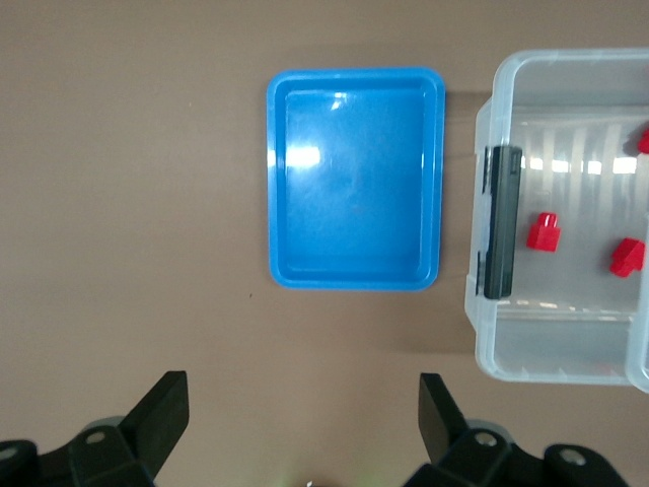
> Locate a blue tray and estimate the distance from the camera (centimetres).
<355, 192>, 63 centimeters
